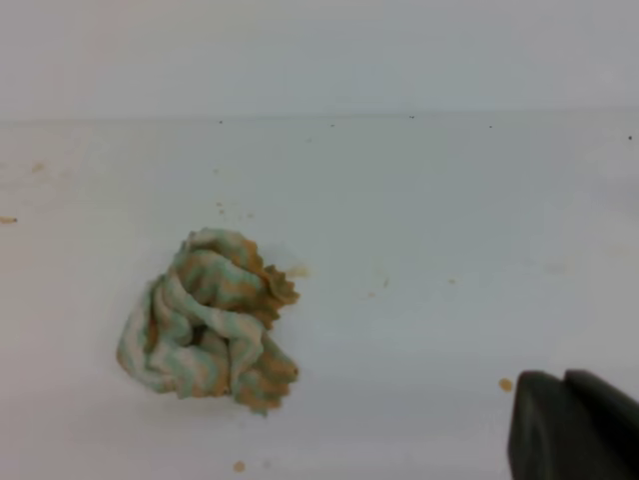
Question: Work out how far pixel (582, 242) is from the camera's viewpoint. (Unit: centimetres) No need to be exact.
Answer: That's 46 centimetres.

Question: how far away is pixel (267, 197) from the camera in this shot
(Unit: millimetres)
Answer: The depth is 504 millimetres.

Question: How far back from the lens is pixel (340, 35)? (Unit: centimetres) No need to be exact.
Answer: Approximately 59 centimetres.

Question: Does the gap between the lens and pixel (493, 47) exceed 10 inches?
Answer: yes

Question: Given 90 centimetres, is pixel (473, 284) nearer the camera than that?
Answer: yes

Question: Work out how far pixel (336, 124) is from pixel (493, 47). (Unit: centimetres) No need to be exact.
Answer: The distance is about 17 centimetres.

